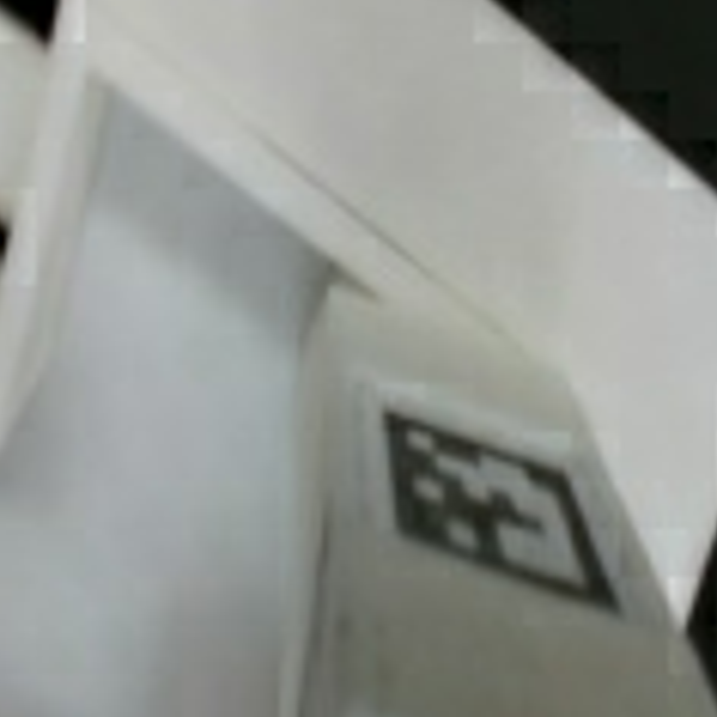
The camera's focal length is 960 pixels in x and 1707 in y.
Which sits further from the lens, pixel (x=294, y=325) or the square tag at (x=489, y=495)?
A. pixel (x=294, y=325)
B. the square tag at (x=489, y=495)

A

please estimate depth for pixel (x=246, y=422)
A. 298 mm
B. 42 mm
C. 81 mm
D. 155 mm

D

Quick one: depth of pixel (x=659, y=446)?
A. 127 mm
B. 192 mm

A

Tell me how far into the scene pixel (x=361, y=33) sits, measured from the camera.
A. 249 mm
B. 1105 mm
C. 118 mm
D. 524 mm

C

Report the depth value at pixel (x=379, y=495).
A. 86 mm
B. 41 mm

A

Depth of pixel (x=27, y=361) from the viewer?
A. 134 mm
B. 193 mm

A

